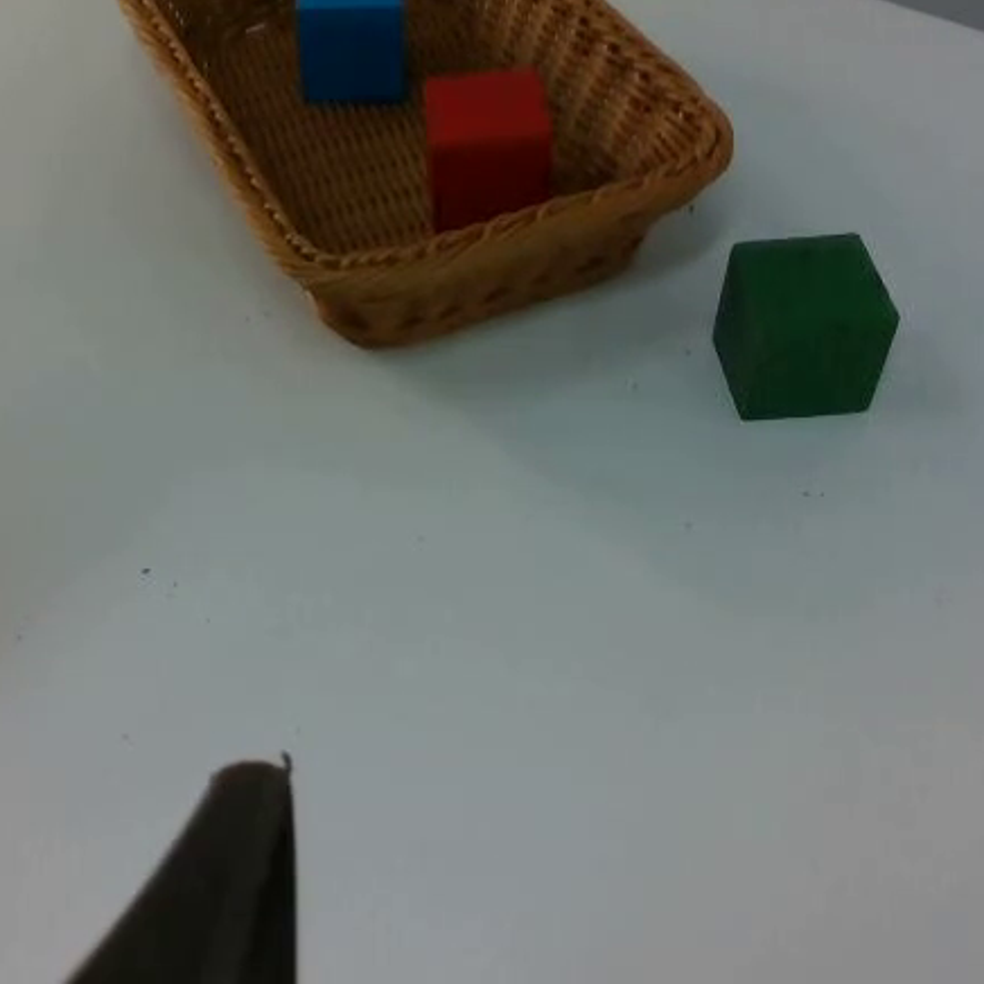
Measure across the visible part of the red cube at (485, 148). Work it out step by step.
Actual size: about 5.0 cm
Endpoints: (429, 153), (551, 144)
Size in pixels = sqrt((551 - 429)^2 + (153 - 144)^2) = 122 px
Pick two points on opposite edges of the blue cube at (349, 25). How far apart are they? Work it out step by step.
Actual size: about 4.8 cm
Endpoints: (299, 25), (402, 25)
Size in pixels = 402 - 299 = 103 px
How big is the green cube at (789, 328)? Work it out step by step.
Actual size: about 7.2 cm
Endpoints: (714, 334), (896, 320)
Size in pixels = sqrt((896 - 714)^2 + (334 - 320)^2) = 183 px
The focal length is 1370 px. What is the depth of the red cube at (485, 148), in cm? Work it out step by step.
Distance from the camera = focal length * actual size / size in pixels = 1370 * 5.0 / 122 = 56.1 cm
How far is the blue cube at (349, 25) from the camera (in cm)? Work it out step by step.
Distance from the camera = focal length * actual size / size in pixels = 1370 * 4.8 / 103 = 63.8 cm
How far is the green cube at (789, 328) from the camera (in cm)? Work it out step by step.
Distance from the camera = focal length * actual size / size in pixels = 1370 * 7.2 / 183 = 53.9 cm
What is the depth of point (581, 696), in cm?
45.6
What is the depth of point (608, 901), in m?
0.409
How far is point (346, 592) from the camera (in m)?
0.489
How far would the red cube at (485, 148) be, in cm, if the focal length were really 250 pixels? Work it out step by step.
Distance from the camera = focal length * actual size / size in pixels = 250 * 5.0 / 122 = 10.2 cm
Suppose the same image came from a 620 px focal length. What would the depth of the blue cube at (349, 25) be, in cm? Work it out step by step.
Distance from the camera = focal length * actual size / size in pixels = 620 * 4.8 / 103 = 28.9 cm
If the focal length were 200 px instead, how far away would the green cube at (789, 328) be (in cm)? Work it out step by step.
Distance from the camera = focal length * actual size / size in pixels = 200 * 7.2 / 183 = 7.9 cm
